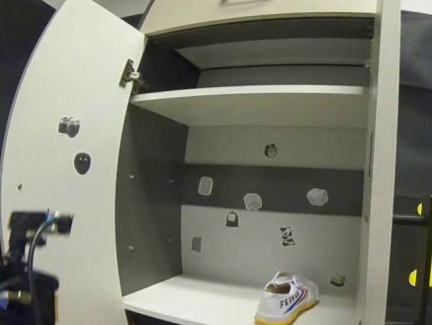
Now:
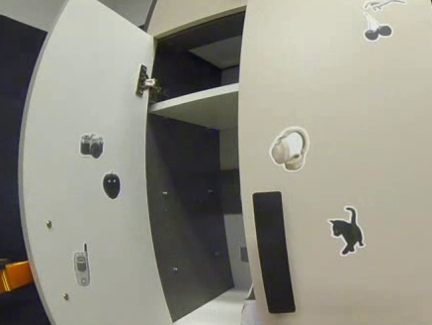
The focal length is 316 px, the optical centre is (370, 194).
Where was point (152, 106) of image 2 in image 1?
[133, 97]
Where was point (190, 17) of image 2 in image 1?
[180, 21]
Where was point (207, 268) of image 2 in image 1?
[159, 251]
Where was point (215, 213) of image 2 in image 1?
[173, 202]
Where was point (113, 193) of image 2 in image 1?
[82, 170]
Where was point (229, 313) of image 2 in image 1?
[178, 296]
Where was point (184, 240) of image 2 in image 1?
[141, 223]
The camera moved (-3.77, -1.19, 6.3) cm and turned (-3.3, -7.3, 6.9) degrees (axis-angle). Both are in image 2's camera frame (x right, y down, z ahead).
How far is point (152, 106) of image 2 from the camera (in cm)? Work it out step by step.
Same point in image 1: (133, 97)
Lens distortion: too large to triangulate
Depth ≈ 44.7 cm
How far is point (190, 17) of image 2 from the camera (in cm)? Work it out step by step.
Same point in image 1: (180, 21)
Lens distortion: too large to triangulate
Depth ≈ 39.6 cm
